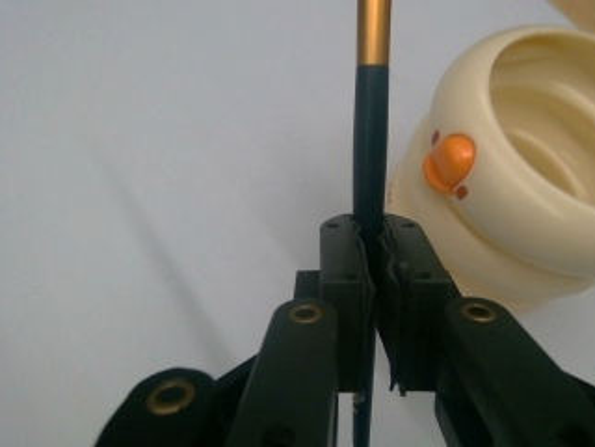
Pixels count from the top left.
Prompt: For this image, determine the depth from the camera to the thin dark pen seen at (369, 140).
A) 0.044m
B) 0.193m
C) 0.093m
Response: C) 0.093m

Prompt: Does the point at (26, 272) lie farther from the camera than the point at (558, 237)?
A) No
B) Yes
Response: B) Yes

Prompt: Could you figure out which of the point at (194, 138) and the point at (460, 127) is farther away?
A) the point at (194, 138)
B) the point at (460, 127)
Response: A) the point at (194, 138)

